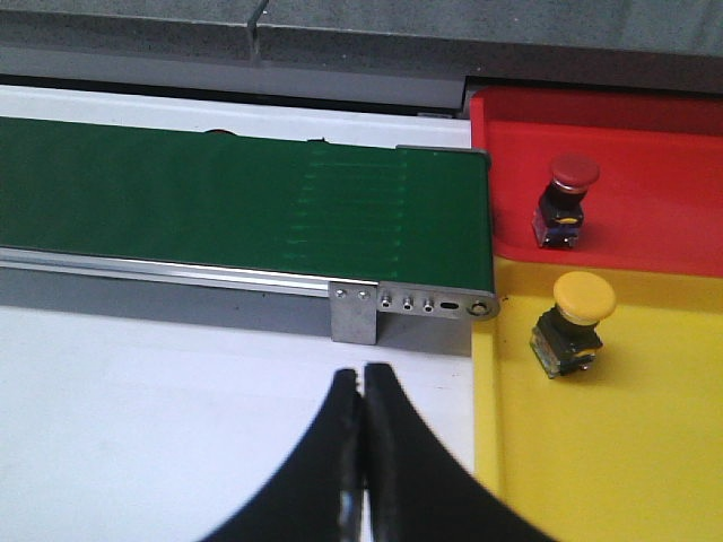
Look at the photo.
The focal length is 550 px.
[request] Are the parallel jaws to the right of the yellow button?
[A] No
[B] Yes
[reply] [A]
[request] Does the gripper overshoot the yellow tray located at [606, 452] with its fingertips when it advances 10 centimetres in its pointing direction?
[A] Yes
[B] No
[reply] [B]
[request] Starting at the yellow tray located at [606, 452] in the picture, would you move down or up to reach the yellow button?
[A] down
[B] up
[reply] [B]
